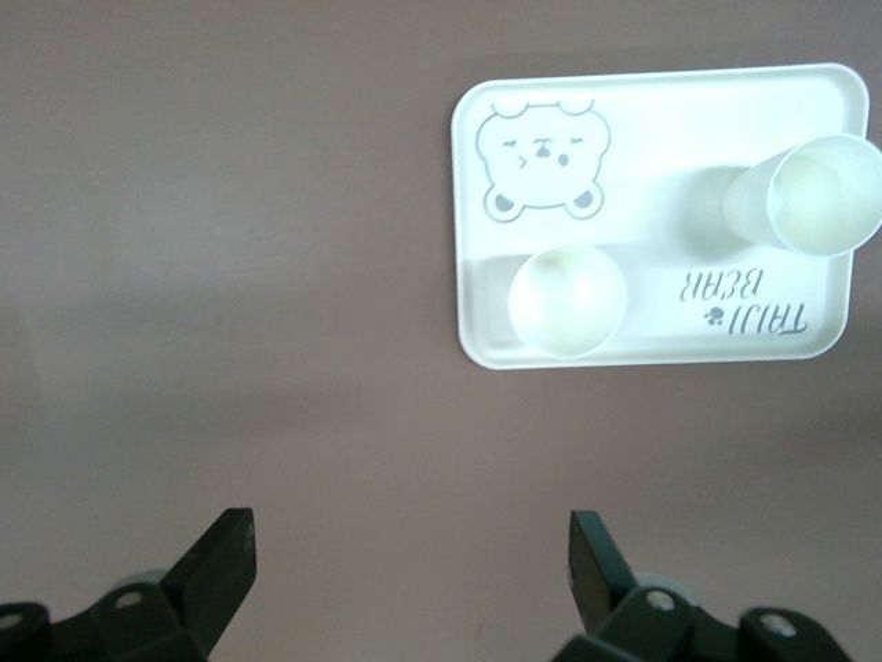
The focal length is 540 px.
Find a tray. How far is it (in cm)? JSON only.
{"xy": [641, 152], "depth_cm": 41.0}
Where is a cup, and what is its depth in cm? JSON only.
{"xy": [809, 200], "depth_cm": 40.9}
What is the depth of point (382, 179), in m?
0.42
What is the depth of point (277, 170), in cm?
42.5
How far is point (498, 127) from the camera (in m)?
0.41
